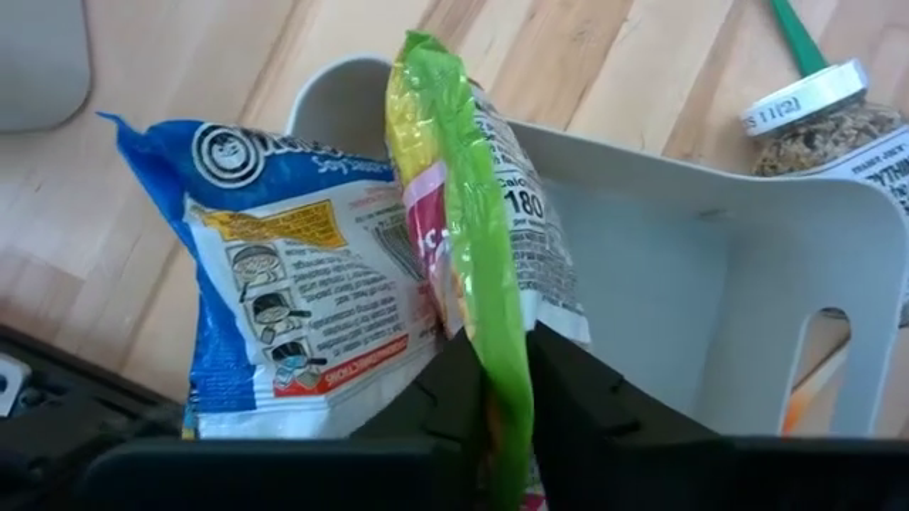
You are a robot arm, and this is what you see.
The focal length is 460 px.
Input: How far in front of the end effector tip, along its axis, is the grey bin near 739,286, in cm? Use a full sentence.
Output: Only counting the approach direction, the grey bin near 739,286 is forward of the fingertip plane by 10.1 centimeters.
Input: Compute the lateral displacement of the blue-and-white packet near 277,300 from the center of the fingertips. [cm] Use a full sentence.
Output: The left/right displacement of the blue-and-white packet near 277,300 relative to the tool tip is 4.8 centimeters to the left.
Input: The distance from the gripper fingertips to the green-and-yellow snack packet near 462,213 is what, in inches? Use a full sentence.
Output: Distance from the claw tips to the green-and-yellow snack packet near 462,213 is estimated at 1.5 inches.
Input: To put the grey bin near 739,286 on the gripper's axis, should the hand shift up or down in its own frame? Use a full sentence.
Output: In the end effector's frame, the vertical direction toward the grey bin near 739,286 is down.
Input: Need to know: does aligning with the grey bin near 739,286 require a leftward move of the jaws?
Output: no
